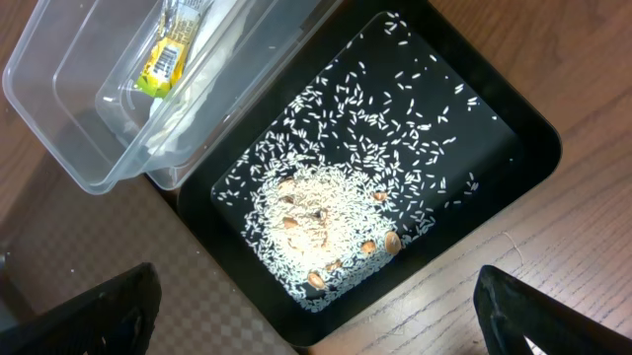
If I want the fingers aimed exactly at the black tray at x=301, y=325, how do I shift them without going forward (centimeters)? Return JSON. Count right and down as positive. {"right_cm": -1.2, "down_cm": 19.2}
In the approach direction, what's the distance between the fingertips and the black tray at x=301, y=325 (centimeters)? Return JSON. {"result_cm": 15.1}
